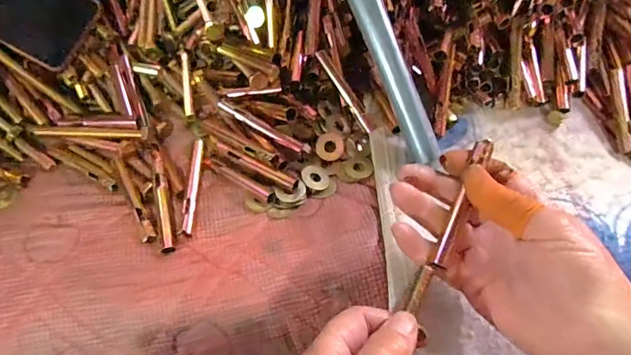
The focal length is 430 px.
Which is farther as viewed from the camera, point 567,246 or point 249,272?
point 249,272

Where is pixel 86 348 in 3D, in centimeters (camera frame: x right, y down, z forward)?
(-16.3, 12.1, 30.6)

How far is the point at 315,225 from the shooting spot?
34.1cm

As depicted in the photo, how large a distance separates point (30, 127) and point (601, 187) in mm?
485

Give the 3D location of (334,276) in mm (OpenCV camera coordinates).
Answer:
(14, 72, 313)

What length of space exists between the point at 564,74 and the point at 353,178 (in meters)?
0.21

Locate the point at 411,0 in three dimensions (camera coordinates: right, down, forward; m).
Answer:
(0.086, -0.159, 0.388)

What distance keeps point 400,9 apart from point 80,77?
0.30 meters

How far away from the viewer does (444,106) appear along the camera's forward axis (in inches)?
15.04

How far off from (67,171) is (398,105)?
29.0cm

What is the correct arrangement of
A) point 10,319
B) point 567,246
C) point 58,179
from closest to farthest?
point 567,246
point 10,319
point 58,179

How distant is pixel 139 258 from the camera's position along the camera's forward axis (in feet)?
1.06

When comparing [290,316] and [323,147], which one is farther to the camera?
[323,147]

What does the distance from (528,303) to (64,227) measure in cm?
33.1

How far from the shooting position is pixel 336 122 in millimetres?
395

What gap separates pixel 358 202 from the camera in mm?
350

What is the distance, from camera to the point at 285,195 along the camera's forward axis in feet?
1.16

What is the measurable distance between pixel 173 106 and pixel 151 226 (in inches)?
5.47

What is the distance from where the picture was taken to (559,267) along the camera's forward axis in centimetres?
21.7

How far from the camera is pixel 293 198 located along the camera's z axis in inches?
13.98

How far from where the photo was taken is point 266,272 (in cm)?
31.6

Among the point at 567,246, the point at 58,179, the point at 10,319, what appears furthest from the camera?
the point at 58,179

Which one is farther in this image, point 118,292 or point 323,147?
point 323,147
